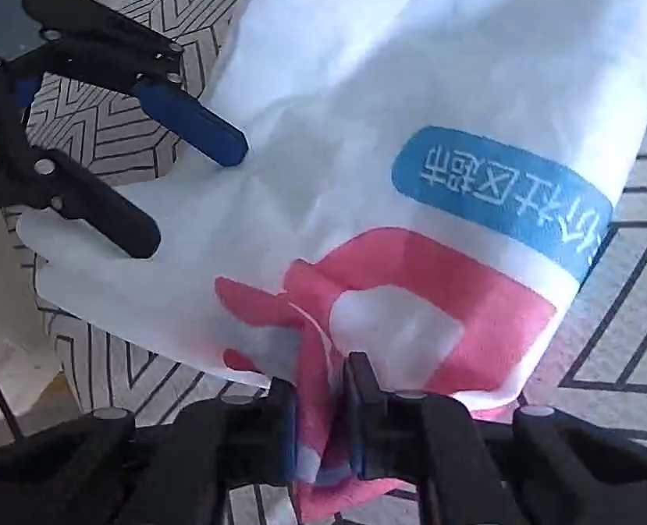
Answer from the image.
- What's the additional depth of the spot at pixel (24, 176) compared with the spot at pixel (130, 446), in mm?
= 109
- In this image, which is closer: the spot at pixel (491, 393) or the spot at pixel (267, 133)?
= spot at pixel (491, 393)
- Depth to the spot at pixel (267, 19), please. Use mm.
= 256
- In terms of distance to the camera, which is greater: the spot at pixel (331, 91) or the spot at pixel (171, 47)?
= spot at pixel (171, 47)
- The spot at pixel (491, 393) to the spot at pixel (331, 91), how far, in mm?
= 144
